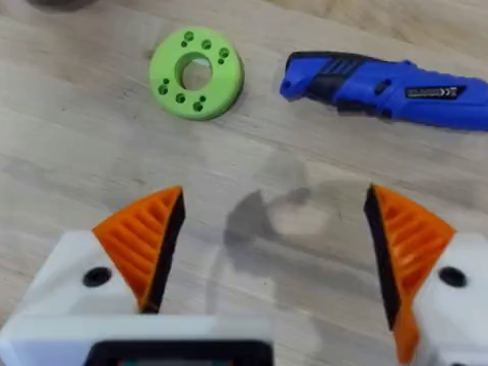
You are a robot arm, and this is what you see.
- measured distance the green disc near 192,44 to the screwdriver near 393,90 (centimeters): 19.3
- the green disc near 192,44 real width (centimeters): 9.0
